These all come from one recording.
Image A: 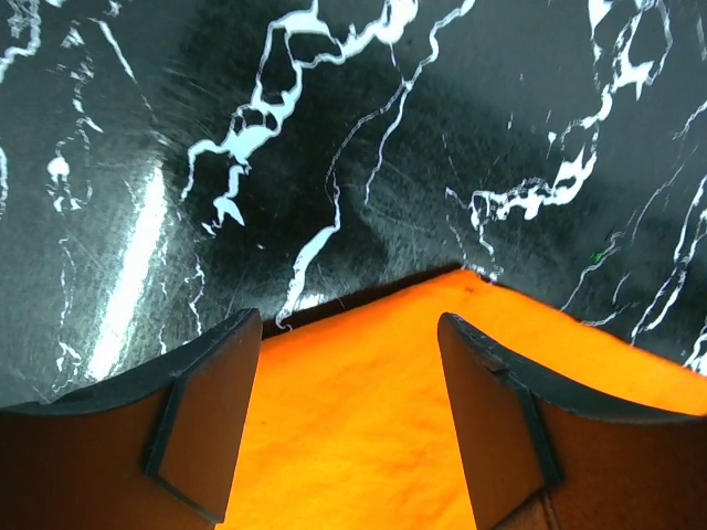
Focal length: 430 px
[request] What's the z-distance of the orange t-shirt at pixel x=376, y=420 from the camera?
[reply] 20.8cm
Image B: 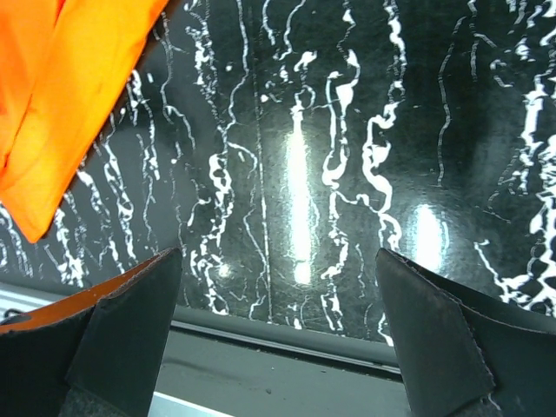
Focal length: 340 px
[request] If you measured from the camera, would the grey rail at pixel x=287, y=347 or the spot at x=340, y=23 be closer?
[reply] The spot at x=340, y=23
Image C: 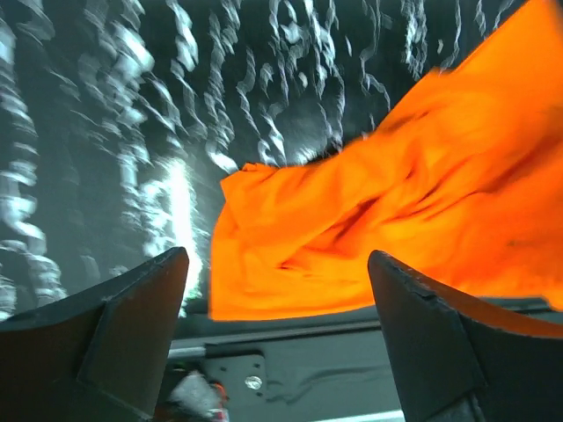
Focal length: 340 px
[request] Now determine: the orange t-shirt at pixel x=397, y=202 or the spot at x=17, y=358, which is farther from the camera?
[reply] The orange t-shirt at pixel x=397, y=202
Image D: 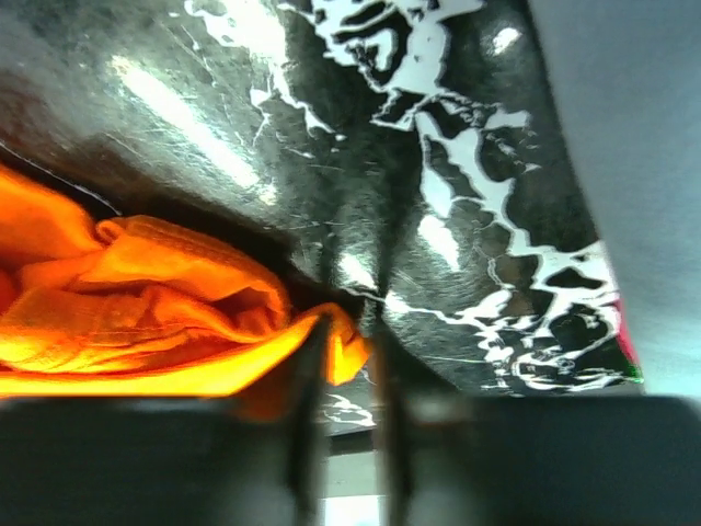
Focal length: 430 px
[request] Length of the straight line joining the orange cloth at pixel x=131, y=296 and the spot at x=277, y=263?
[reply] 4.0cm
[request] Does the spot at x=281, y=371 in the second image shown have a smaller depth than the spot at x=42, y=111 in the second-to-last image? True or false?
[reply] False
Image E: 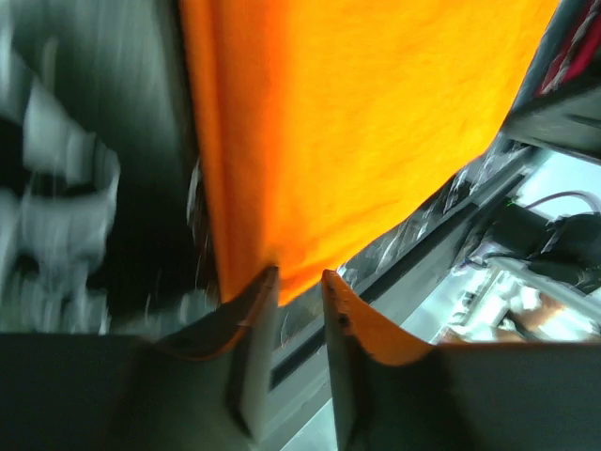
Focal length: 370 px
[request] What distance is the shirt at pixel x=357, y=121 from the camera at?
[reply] 12.4cm
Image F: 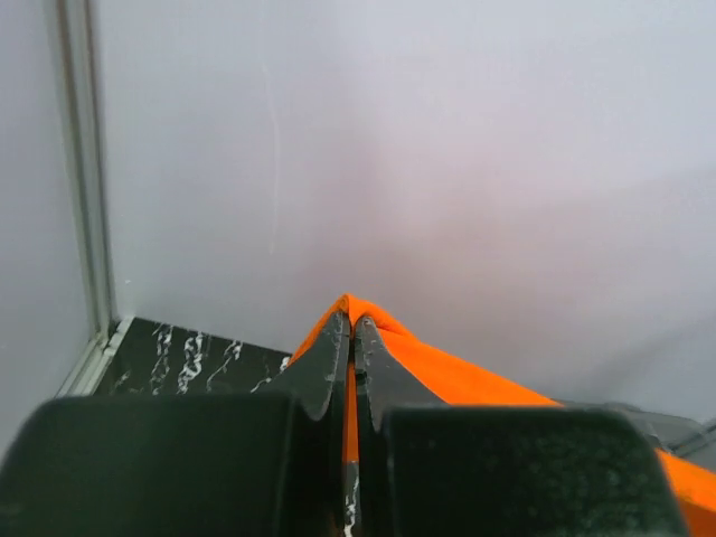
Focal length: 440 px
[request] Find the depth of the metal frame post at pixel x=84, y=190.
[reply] 53.3cm
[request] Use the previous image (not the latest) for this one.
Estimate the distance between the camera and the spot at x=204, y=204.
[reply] 10.8cm
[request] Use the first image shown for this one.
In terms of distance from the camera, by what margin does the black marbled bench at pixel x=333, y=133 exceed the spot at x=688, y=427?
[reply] 12.4cm
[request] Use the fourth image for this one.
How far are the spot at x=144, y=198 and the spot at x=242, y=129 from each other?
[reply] 3.7cm
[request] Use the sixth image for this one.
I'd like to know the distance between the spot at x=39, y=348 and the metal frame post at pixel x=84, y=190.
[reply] 21.1cm
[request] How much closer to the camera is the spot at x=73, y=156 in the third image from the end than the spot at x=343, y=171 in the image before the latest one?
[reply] 3.5cm
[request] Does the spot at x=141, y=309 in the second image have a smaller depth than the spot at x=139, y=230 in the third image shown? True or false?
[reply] True
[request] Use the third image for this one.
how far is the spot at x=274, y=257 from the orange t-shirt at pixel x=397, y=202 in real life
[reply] 14.5cm
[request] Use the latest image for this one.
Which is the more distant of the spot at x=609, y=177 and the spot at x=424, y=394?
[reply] The spot at x=609, y=177
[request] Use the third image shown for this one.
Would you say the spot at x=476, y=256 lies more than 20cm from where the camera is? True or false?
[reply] True
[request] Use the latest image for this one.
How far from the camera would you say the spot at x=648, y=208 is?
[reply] 54.3cm
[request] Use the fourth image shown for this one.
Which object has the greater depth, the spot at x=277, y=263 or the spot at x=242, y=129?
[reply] The spot at x=277, y=263
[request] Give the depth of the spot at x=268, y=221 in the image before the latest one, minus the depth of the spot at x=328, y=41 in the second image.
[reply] -17.8cm
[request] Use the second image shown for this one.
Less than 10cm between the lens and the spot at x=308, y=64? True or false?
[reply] False
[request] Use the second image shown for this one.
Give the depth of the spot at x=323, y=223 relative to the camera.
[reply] 34.7cm
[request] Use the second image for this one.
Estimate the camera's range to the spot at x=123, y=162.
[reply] 43.0cm
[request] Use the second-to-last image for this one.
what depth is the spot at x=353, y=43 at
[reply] 10.1cm
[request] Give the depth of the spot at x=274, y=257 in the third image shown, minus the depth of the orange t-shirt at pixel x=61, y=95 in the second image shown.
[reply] -5.9cm
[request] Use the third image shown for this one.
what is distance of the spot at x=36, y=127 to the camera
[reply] 33.6cm
